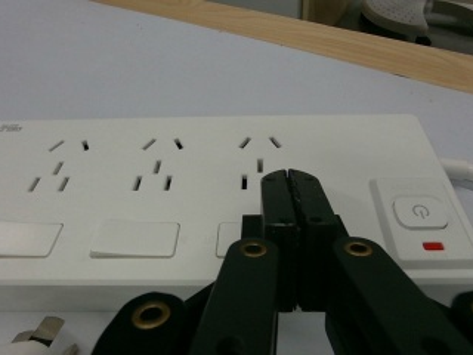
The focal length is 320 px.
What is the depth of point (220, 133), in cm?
15.0
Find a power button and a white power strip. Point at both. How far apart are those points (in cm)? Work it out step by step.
Power button: at (420, 210), depth ≈ 11.6 cm
White power strip: at (98, 204), depth ≈ 12.5 cm
Difference across the image ≈ 12.1 cm
Depth difference = 12.5 - 11.6 = 0.9 cm
Total distance = √(difference across the image² + depth difference²) = √(12.1² + 0.9²) = 12.1 cm
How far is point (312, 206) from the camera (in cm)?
8.3
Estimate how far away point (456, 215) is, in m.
0.115
